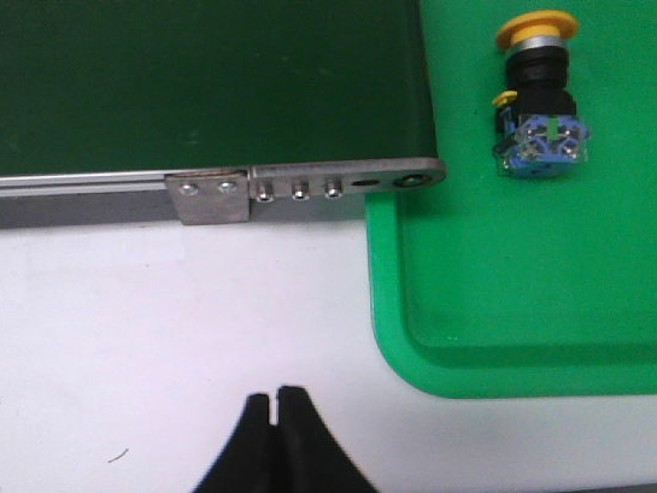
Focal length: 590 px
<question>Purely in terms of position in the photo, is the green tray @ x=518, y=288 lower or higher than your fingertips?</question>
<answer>Higher.</answer>
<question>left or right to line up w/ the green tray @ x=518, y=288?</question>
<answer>Right.</answer>
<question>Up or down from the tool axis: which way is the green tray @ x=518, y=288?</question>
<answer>Down.</answer>
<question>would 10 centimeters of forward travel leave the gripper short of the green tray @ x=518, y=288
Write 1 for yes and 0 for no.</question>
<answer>1</answer>
